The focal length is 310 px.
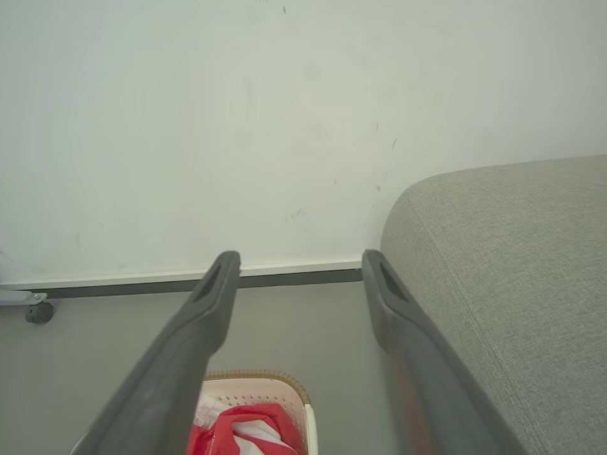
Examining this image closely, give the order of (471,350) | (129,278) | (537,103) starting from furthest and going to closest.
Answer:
(129,278), (537,103), (471,350)

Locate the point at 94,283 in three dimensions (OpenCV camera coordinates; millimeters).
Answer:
(-583, 156, 842)

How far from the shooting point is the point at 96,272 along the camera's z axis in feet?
2.743

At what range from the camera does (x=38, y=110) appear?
637 millimetres

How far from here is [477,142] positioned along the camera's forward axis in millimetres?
601

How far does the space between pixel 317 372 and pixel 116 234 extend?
0.593 meters

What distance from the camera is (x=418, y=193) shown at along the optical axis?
1.554 feet

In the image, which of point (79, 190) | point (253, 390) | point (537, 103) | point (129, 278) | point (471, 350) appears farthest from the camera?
point (129, 278)

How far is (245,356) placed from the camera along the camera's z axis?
0.644m

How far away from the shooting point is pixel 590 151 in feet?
1.925

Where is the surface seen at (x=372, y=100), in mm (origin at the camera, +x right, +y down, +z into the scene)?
(127, -235, 582)

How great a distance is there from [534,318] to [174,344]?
274 mm

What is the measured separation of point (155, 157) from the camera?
668 millimetres

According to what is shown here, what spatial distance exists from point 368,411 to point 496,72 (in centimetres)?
64.0

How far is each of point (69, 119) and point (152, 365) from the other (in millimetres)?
772

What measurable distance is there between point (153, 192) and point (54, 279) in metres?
0.460

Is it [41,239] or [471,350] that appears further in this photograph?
[41,239]

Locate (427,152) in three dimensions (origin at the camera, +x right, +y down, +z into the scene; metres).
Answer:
(0.248, -0.150, 0.619)

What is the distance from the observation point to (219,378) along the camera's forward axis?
0.449 meters

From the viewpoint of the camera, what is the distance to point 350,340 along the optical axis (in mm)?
639

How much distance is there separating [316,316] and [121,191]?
535 millimetres

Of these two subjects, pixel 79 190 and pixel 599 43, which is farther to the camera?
pixel 79 190

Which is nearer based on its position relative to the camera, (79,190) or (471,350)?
(471,350)
